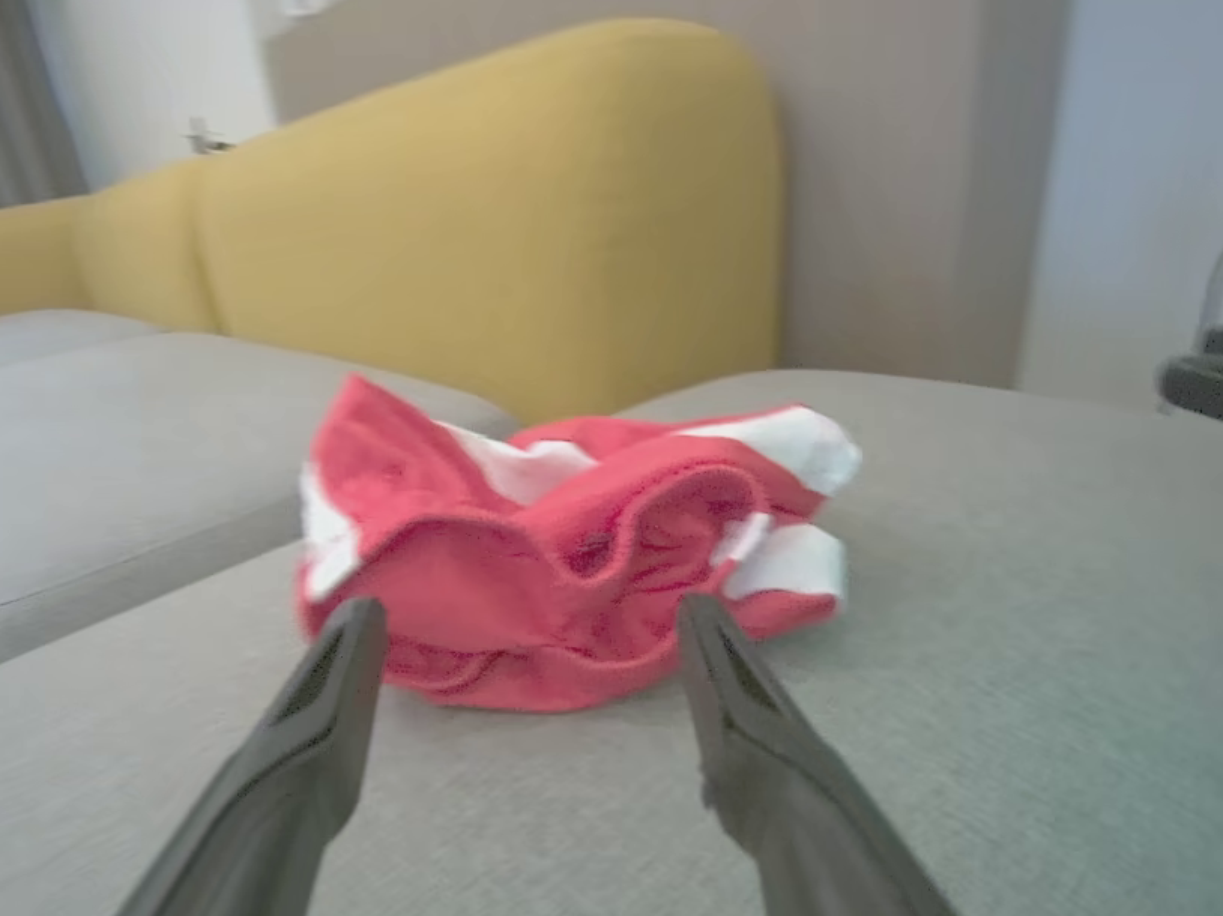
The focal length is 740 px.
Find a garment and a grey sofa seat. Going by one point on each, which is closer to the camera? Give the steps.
Garment: at (529, 544), depth ≈ 22.3 cm
Grey sofa seat: at (101, 434), depth ≈ 73.9 cm
Comparison: 22.3 < 73.9
Answer: garment
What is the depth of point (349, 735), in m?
0.083
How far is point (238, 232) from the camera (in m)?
1.299
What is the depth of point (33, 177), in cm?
290.1
